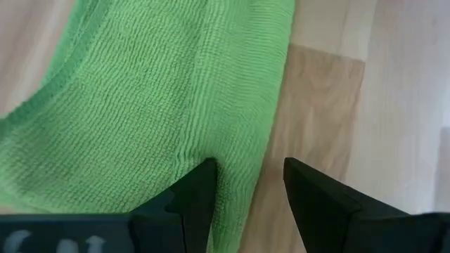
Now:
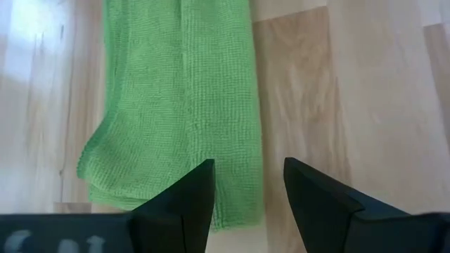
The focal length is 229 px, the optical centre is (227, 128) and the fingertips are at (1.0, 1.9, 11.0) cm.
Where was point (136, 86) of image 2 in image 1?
[111, 54]
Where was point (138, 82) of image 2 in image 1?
[116, 50]
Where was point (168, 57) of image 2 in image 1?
[173, 36]
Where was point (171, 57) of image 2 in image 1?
[177, 37]
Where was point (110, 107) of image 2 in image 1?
[61, 69]
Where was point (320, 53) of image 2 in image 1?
[343, 110]
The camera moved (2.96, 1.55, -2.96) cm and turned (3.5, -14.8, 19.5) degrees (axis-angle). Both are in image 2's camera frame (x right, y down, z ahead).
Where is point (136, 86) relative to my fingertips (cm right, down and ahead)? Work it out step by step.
In image 1: (111, 54)
Lens distortion: small
With the camera's turn undone = (111, 54) rotated by (-3.5, 14.8, -19.5) degrees = (165, 104)
Shift in x = 165 - 136 = 29 px
Pixels from centre = 165 - 227 = -62 px
Depth = (focal length * move right - pixels from centre * move ahead) / shift = (229 * 2.96 - (-62) * (-2.96)) / 29 = (677.84 - 183.52) / 29 = 494.32 / 29 = 17.0 cm
Right of the camera = (x - centre x) * depth / focal length = (136 - 227) * 17.0 / 229 = -6.8 cm
Down from the camera = (y - centre y) * depth / focal length = (86 - 128) * 17.0 / 229 = -3.1 cm
From the fingertips = (right, down, depth) - fingertips = (-6.8, -3.1, 17.0) - (1.0, 1.9, 11.0) = (-7.8, -5.0, 6.0) cm
If I closed now, would that point be between the fingertips? no
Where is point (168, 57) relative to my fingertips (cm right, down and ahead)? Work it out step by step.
In image 1: (173, 36)
Lens distortion: small
With the camera's turn undone = (173, 36) rotated by (-3.5, 14.8, -19.5) degrees = (209, 67)
Shift in x = 209 - 168 = 41 px
Pixels from centre = 209 - 227 = -18 px
Depth = (focal length * move right - pixels from centre * move ahead) / shift = (229 * 2.96 - (-18) * (-2.96)) / 41 = (677.84 - 53.28) / 41 = 624.56 / 41 = 15.2 cm
Right of the camera = (x - centre x) * depth / focal length = (168 - 227) * 15.2 / 229 = -3.9 cm
Down from the camera = (y - centre y) * depth / focal length = (57 - 128) * 15.2 / 229 = -4.7 cm
From the fingertips = (right, down, depth) - fingertips = (-3.9, -4.7, 15.2) - (1.0, 1.9, 11.0) = (-4.9, -6.6, 4.2) cm
If I closed now, would that point be between the fingertips? no
